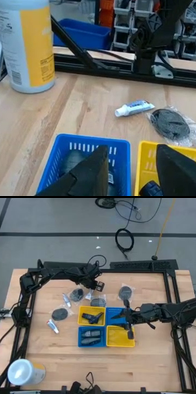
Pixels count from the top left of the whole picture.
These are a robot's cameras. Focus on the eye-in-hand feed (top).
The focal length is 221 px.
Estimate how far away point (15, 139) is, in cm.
40.0
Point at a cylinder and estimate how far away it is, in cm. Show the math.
Position in the image: (25, 39)
Endpoints: (1, 44), (52, 38)
Apparent span = sqrt((52 - 1)^2 + (44 - 38)^2) = 51 px
Physical span ≈ 10.5 cm
Depth = focal length * physical span / apparent span = 221 * 10.5 / 51 = 45.5 cm
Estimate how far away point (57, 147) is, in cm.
32.4
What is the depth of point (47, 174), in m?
0.285
